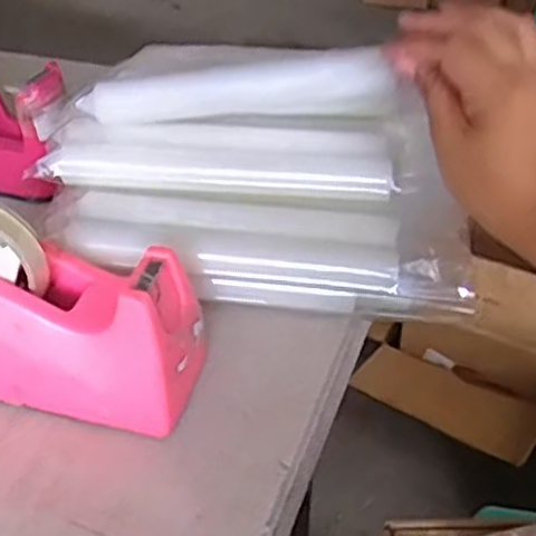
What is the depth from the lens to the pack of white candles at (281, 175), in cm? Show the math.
Edge pixels: (33, 175), (442, 181)
True span across the line of sight ≈ 26.0 cm
Apparent span = √((442 − 33)² + (181 − 175)²) = 409 px
Focal length ≈ 780 px
Distance = focal length × true span ÷ apparent span = 780 × 26.0 ÷ 409 = 49.6 cm
